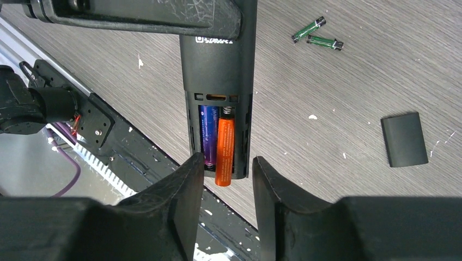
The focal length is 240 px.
[request] What's the horizontal offset of the flat black rectangular plastic cover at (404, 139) from the tool tip in this view? Tell me briefly.
[reply] About 8.3 inches right.
[request] What is the remaining forward travel for the fingers to reach the remote control? Tell me briefly.
[reply] 0.9 inches more.
[request] Estimate how much forward motion is left before the fingertips draw level with the purple battery at (207, 130). Tell me briefly.
[reply] About 0.3 inches along the axis.
[request] How far is the flat black rectangular plastic cover beyond where the jaws currently end, along the gripper axis? Tell me briefly.
[reply] 3.5 inches or so.
[request] To grab the purple battery at (207, 130), do I steer left or right? Tell me briefly.
[reply] Left, that's it.
[request] How far is the orange battery at (225, 150) from where the fingertips are? Tell me briefly.
[reply] Looks like 0.3 inches.
